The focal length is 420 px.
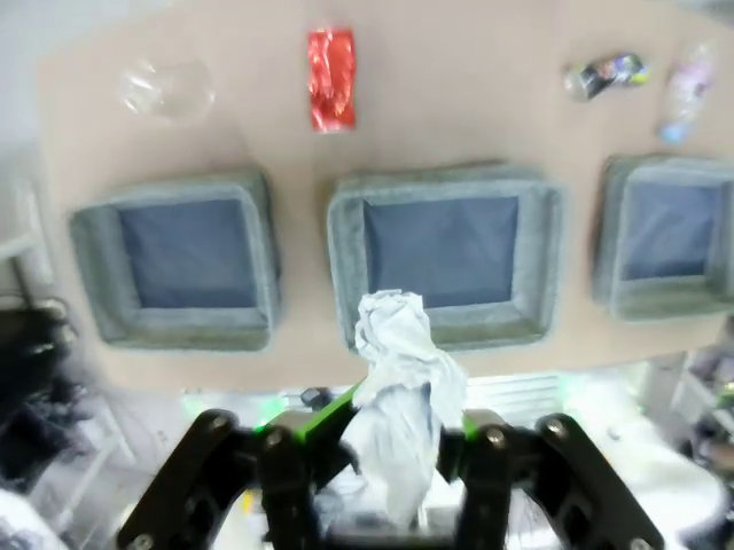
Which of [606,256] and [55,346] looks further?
[55,346]

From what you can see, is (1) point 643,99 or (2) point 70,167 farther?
(2) point 70,167

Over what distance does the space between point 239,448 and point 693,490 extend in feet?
2.416

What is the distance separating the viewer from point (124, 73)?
45.5 centimetres

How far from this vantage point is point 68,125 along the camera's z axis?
1.569 ft

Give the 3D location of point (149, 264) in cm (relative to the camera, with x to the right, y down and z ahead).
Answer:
(-33.5, -2.6, 56.5)

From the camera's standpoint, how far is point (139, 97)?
0.471 meters

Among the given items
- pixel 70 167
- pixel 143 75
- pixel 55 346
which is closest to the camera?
pixel 143 75

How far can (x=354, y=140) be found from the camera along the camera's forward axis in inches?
19.80

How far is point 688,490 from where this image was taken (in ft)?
1.563

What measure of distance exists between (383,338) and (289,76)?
1.475 feet

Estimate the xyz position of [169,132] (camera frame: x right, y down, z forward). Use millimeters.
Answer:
(-275, -202, 492)

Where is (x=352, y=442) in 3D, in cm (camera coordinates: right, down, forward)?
(-0.6, 4.8, 11.8)

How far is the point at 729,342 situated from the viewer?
4.515 feet

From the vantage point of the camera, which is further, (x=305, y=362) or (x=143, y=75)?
(x=305, y=362)

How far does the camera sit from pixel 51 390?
70.77 inches

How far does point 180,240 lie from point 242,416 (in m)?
0.461

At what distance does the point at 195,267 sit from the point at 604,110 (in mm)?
621

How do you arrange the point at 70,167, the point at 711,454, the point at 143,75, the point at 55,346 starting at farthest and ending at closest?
the point at 711,454 → the point at 55,346 → the point at 70,167 → the point at 143,75

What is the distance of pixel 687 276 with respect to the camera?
0.565 meters

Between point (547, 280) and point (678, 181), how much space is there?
0.927 feet

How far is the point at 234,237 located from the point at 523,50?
458mm

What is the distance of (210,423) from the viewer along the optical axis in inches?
4.28
